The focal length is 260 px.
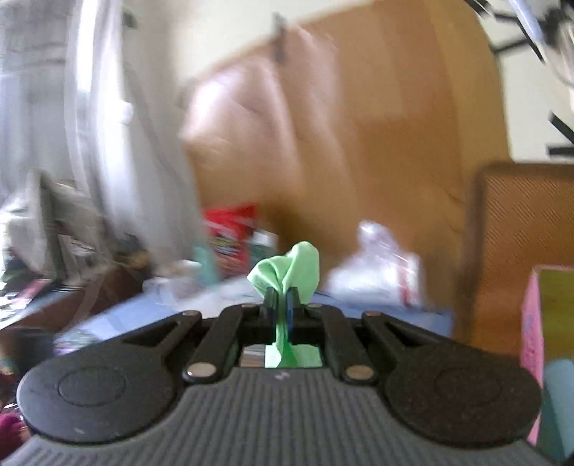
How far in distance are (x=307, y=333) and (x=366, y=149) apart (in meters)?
0.439

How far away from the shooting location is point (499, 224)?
0.311 meters

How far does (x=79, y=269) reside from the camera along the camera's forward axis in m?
0.682

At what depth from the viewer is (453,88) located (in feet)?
1.055

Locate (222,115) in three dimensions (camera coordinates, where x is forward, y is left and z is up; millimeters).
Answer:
(625, 151, 288)

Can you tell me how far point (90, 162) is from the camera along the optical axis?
2.988 ft

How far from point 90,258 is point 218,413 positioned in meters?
0.934

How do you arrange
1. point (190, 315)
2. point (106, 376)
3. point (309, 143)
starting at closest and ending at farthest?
point (106, 376), point (190, 315), point (309, 143)

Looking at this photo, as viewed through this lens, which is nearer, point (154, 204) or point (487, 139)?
point (487, 139)

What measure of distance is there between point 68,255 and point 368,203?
2.931 feet

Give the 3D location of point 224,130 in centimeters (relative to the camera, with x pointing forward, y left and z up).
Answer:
(64.0, 14.8, 25.1)

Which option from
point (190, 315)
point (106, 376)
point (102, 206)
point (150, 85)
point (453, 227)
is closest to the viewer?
point (106, 376)

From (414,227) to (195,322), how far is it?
459mm

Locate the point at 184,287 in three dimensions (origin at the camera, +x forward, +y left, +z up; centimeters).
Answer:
(51.3, 20.1, -12.1)

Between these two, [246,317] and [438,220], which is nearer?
[246,317]

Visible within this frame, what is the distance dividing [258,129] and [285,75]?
0.465 feet

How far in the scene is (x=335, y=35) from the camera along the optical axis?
399 millimetres

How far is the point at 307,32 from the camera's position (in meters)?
0.428

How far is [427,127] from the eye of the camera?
14.78 inches

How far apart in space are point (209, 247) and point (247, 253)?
11.0 centimetres

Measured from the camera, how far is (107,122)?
2.587 feet

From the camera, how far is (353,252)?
21.34 inches

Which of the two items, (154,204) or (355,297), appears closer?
(355,297)
